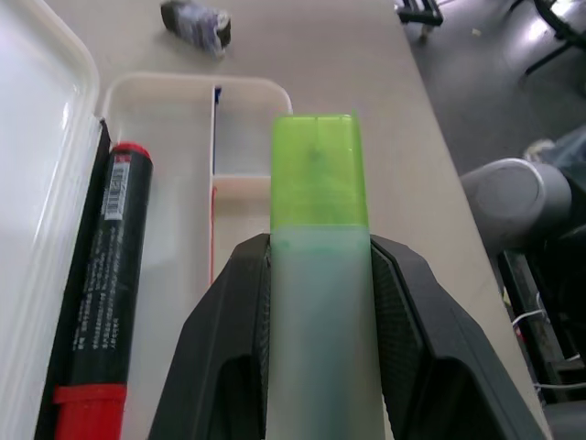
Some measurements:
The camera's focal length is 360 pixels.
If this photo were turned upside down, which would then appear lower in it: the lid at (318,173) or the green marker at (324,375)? the lid
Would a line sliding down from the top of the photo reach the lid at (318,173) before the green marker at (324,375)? yes
